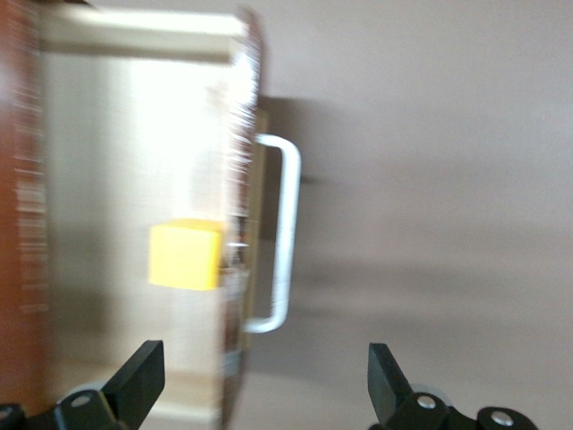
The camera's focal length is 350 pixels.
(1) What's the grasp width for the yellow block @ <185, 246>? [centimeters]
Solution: 5.8cm
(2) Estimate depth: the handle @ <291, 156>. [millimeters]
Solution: 293mm
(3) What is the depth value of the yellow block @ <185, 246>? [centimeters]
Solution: 27.5cm
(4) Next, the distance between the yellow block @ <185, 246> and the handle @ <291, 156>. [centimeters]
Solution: 11.4cm
